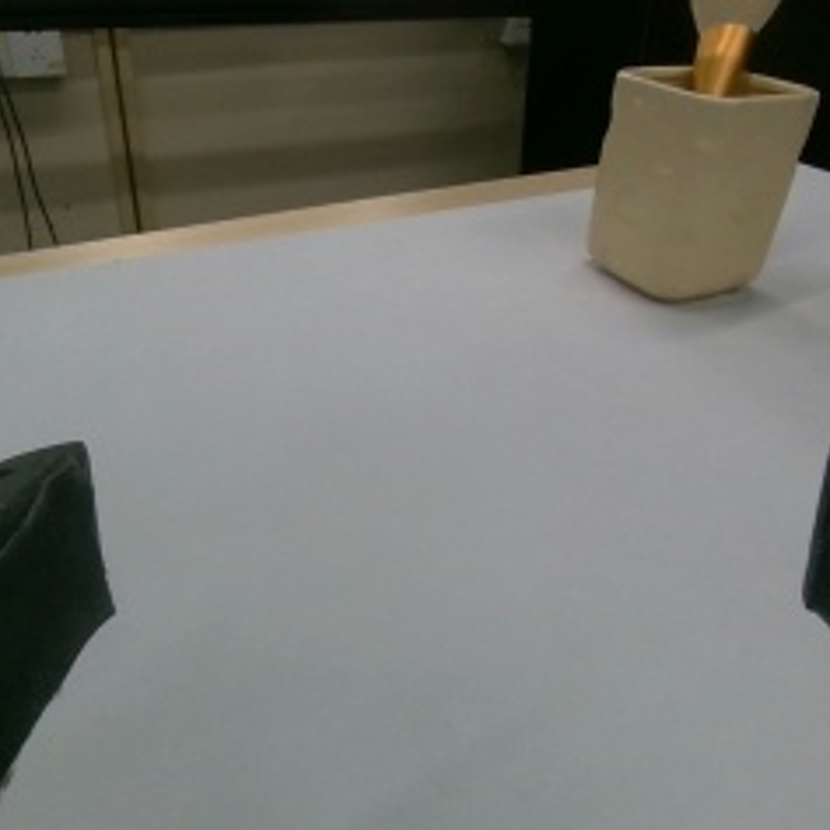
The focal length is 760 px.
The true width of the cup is 10cm.
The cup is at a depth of 38cm.
